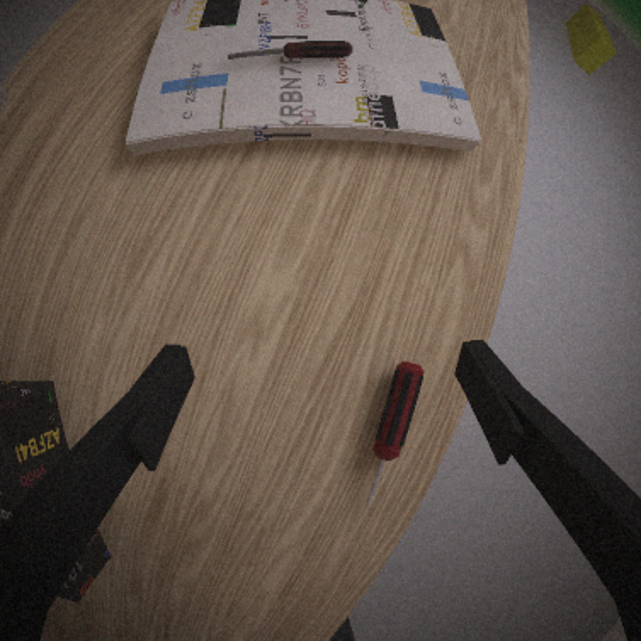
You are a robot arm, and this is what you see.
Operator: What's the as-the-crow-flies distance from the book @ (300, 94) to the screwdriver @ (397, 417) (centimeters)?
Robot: The distance is about 19.0 cm.
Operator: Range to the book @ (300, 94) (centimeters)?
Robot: That's 15.2 cm.
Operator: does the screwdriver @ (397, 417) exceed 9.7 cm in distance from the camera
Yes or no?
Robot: Yes
